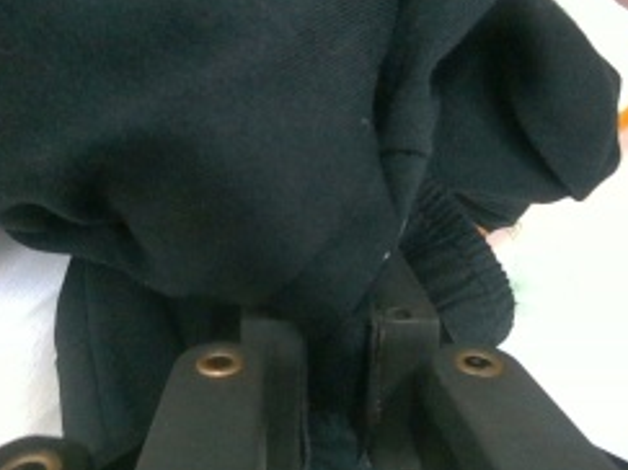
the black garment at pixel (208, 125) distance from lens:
7.5cm
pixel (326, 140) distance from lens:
7.8cm
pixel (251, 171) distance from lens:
7.3cm
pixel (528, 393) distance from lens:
6.8cm
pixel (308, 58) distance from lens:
7.6cm
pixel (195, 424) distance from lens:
6.1cm
